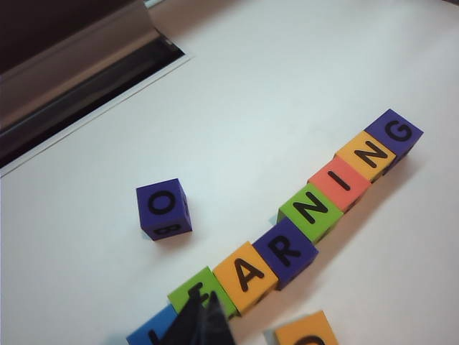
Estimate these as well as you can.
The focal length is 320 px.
Of the two, the purple block seen at column 163, row 208 and the blue block seen at column 160, row 323, which is closest to the camera?
The blue block.
is the purple block seen at column 163, row 208 thinner than 1 inch across
Write 1 for yes and 0 for no.
0
Tell me the distance from the viewpoint to the green block seen at column 310, row 210. Answer in inches.
12.9 inches.
